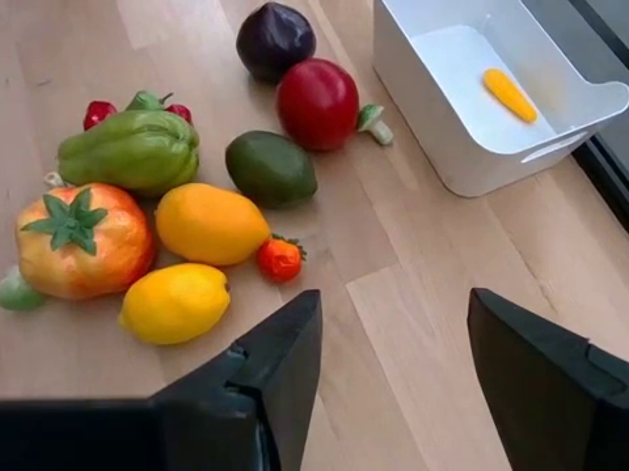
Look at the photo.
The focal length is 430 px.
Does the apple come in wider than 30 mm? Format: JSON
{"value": true}
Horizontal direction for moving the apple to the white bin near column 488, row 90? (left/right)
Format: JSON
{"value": "right"}
